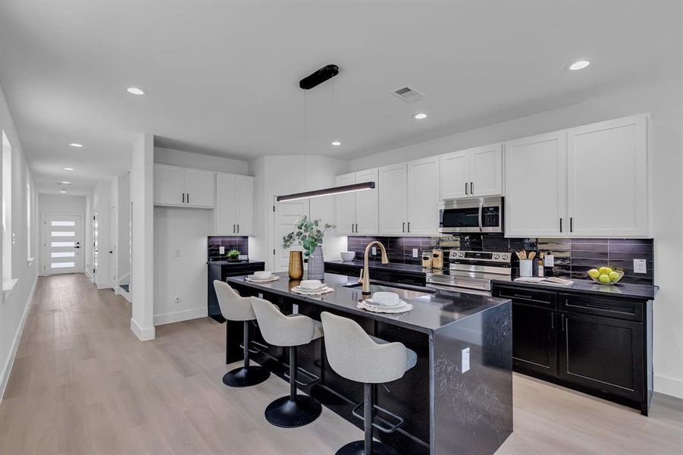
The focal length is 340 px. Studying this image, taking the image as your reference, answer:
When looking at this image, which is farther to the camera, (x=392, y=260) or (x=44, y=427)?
(x=392, y=260)

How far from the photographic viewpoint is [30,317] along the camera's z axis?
18.3 ft

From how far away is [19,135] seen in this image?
454 cm

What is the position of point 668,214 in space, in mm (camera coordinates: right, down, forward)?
(2861, -116, 2939)

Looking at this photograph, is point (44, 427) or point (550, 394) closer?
point (44, 427)

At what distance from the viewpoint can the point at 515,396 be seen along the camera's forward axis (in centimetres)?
290

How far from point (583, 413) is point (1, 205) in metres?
5.18

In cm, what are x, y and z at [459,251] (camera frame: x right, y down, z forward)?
(150, 30, 427)

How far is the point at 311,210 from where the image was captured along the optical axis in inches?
221

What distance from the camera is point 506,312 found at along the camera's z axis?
227cm

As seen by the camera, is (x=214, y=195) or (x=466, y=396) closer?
(x=466, y=396)

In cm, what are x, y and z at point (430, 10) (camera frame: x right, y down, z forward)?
(54, -130, 202)

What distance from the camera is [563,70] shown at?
2721mm

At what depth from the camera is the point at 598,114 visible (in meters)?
3.29

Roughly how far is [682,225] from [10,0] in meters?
5.05

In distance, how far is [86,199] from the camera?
37.9 ft

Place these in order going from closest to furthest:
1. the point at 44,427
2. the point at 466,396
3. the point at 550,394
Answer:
the point at 466,396, the point at 44,427, the point at 550,394

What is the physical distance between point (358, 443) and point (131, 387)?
7.29 ft

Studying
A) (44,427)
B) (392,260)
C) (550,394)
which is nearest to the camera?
(44,427)

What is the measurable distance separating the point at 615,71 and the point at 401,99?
175 cm

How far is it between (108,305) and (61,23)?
19.3 feet

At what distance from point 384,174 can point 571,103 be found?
2.38 meters

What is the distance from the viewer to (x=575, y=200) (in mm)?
3229
